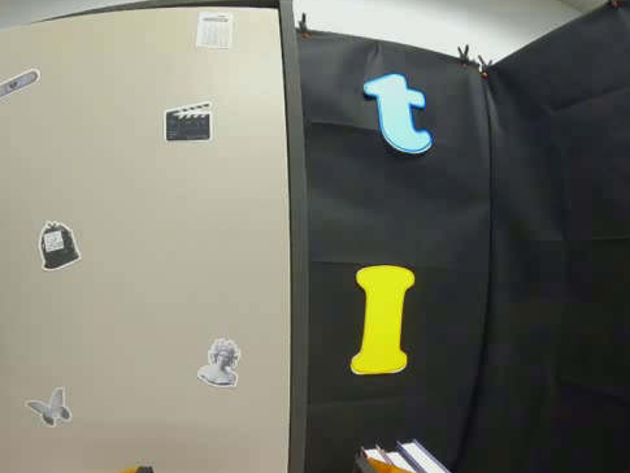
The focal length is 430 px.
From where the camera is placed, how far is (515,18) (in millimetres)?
1315

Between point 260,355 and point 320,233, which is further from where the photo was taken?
point 320,233

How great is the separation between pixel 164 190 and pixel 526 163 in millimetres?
965

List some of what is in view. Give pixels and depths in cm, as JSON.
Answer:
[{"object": "stickers", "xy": [59, 246], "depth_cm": 31.4}]

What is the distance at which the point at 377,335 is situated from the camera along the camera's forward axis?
0.996 metres

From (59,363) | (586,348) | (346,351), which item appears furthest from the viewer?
(346,351)

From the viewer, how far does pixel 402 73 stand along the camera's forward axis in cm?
111.2

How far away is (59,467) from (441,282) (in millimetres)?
959

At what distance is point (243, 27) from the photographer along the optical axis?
0.386 meters

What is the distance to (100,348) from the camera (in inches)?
12.24

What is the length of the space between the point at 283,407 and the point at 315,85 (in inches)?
36.33

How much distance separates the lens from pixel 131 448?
0.303 meters

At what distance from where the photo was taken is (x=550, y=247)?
0.890 m

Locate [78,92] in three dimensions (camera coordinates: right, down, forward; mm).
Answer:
(-219, -167, 335)

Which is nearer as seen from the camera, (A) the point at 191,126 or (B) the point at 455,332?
(A) the point at 191,126

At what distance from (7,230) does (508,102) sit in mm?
1212

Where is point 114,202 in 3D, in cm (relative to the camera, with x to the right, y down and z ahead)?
(-17.2, -3.8, 33.2)

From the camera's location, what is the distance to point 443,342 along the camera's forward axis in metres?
1.027
